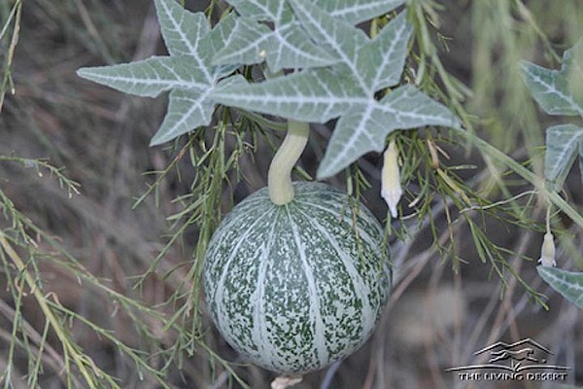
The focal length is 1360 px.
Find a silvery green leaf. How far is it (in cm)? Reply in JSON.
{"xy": [297, 95], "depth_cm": 56.9}
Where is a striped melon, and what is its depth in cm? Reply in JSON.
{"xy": [296, 278], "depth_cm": 64.6}
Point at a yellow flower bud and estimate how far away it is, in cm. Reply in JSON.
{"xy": [391, 178], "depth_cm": 58.8}
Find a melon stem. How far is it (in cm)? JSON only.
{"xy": [287, 162], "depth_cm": 63.3}
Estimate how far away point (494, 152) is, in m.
0.615
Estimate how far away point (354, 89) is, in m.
0.578
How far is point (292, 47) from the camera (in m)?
0.577
